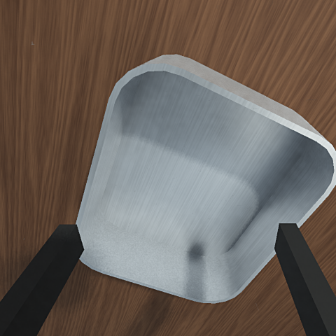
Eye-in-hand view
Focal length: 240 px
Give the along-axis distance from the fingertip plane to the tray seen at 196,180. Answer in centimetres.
6.8cm.
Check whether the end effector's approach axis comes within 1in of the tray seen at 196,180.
Yes.
